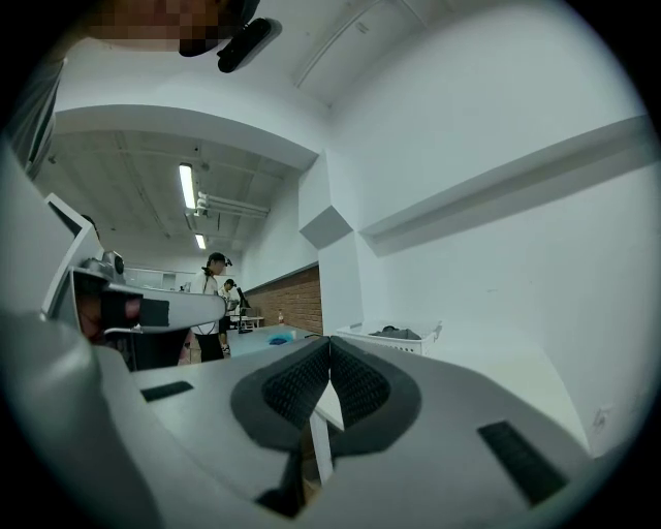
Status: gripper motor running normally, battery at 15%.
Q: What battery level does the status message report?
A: The battery is at 15%.
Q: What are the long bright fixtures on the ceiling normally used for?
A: Lighting the room
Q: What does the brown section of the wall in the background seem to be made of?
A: It seems to be made of brick.
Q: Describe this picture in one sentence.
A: A fisheye view past dark textured gripper fingers shows a white room with a work surface, a white basket by the wall, and people in the background.
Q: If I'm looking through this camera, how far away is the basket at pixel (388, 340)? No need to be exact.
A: about 39 centimetres
